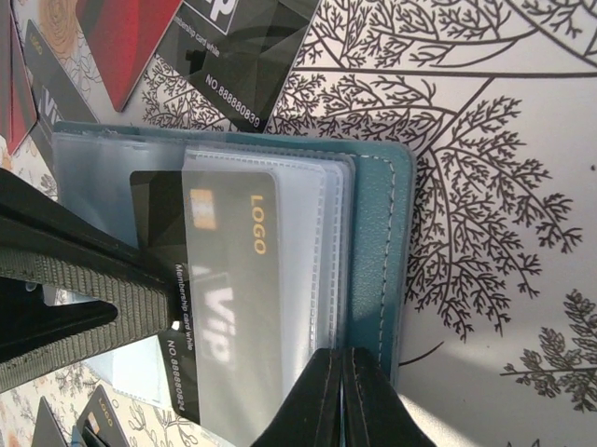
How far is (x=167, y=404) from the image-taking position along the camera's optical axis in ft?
0.479

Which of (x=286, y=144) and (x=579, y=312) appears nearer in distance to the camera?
(x=579, y=312)

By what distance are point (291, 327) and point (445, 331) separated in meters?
0.036

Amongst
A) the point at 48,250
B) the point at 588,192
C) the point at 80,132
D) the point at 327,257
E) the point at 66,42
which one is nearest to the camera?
the point at 588,192

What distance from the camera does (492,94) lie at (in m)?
0.072

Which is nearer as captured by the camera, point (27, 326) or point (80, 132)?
point (27, 326)

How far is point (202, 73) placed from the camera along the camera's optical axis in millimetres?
127

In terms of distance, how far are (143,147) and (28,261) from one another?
0.150 feet

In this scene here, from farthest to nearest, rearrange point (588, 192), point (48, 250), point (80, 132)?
point (80, 132) > point (48, 250) > point (588, 192)

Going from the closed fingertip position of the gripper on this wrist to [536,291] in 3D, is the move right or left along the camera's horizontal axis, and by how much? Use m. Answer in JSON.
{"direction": "right", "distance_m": 0.033}

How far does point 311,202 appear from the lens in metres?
0.089

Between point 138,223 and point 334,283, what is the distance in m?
0.069

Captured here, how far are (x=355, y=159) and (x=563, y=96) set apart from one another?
0.041 meters

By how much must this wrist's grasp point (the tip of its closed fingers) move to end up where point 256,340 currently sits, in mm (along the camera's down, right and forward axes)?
(-4, -23, 13)

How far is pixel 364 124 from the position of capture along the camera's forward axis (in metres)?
0.091

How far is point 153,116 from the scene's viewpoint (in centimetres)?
14.9

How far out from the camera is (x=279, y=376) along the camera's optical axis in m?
0.104

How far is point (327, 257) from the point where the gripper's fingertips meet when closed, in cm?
2.8

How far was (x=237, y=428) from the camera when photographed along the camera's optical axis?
0.119 m

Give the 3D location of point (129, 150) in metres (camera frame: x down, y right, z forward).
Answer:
(-0.024, -0.055, 0.139)

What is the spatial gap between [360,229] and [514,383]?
0.044 metres

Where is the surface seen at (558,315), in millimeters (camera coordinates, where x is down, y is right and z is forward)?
(17, 47, 68)

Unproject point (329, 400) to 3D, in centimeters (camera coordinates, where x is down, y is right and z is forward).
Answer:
(3.0, 0.5, 6.8)

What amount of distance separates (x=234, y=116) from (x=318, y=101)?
3.1cm

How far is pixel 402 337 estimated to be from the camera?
0.090m

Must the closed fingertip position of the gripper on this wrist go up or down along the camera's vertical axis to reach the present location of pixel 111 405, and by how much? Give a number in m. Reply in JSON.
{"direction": "down", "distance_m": 0.055}

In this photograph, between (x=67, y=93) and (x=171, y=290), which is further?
(x=67, y=93)
